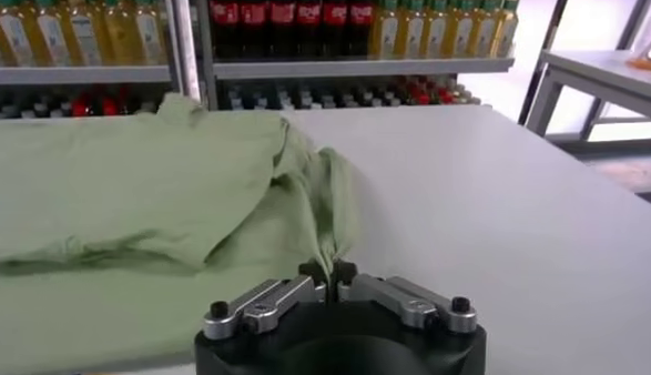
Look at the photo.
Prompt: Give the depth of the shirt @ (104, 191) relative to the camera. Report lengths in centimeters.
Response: 32.4 centimeters.

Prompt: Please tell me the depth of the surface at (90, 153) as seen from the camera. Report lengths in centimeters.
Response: 38.0 centimeters.

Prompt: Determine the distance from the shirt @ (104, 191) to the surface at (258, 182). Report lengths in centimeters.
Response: 13.8 centimeters.

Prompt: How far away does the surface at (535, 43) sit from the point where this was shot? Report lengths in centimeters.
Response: 168.4 centimeters.

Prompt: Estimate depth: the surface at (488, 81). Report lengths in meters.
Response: 1.718 meters.

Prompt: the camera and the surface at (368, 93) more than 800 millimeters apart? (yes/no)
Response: Yes.

